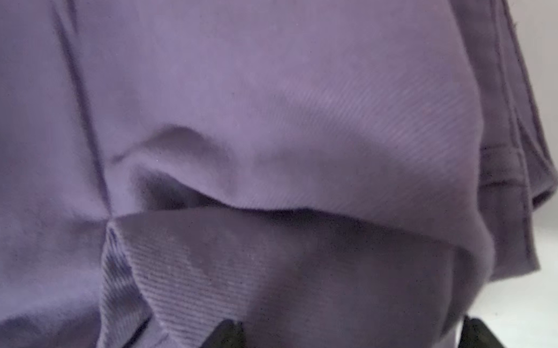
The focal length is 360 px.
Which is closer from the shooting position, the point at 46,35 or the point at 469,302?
the point at 469,302

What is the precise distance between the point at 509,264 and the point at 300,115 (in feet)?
0.32

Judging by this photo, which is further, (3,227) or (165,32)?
(3,227)

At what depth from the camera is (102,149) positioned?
0.17 metres

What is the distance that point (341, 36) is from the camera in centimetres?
10.6

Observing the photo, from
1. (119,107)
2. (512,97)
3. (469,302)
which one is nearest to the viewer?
(469,302)

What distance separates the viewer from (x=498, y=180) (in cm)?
12.7

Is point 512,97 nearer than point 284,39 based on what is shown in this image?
No

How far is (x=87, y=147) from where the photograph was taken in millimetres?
172

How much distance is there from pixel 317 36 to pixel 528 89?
108 mm

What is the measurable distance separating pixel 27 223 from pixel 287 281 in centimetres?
12.6

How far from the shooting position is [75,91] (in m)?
0.17

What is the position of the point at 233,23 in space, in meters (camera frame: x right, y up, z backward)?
(-0.015, 0.050, -0.129)

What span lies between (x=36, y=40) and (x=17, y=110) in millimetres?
30

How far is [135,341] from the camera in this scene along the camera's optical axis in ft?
0.51

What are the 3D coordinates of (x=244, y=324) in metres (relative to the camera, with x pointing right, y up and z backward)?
(-0.008, -0.037, -0.104)

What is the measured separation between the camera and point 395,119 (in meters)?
0.10

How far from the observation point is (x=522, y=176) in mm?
125

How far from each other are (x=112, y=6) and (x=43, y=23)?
0.03 m

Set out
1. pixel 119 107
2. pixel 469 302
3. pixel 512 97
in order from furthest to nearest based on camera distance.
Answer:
1. pixel 119 107
2. pixel 512 97
3. pixel 469 302

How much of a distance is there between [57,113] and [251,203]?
0.351 ft

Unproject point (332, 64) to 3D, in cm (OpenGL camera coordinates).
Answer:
(1.7, 3.1, -10.7)

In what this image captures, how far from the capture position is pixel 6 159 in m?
0.18
